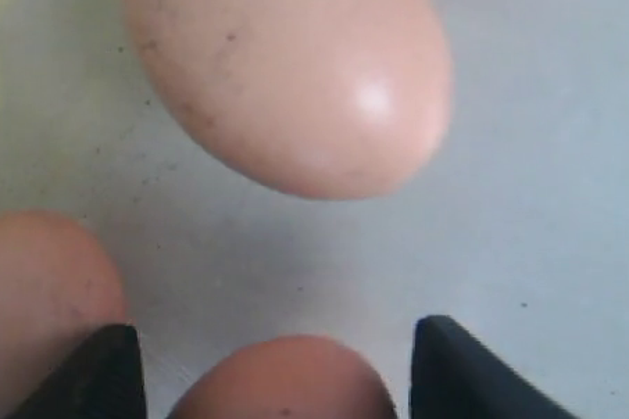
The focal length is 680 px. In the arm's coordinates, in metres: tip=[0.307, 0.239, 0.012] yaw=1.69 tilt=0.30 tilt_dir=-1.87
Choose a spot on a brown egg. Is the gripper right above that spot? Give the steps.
Brown egg: at (9, 298)
Where the gripper would land: (276, 372)
Gap right in the image ~ -0.046 m
Gap up in the image ~ 0.013 m
Image right, in the arm's axes = (cos(yaw), sin(yaw)) = (cos(1.69), sin(1.69)) = (-0.119, 0.993)
Image up, in the arm's axes = (-sin(yaw), cos(yaw)) = (-0.993, -0.119)
Move = gap right * image right + gap up * image up = -0.046 * (-0.119, 0.993) + 0.013 * (-0.993, -0.119) = (-0.007, -0.047) m
New position = tip + move = (0.307, 0.239) + (-0.007, -0.047) = (0.300, 0.192) m
Distance to move = sqrt((-0.007)**2 + (-0.047)**2) = 0.048 m
Lined up (within 0.02 m)? 0.048 >= 0.02, so no
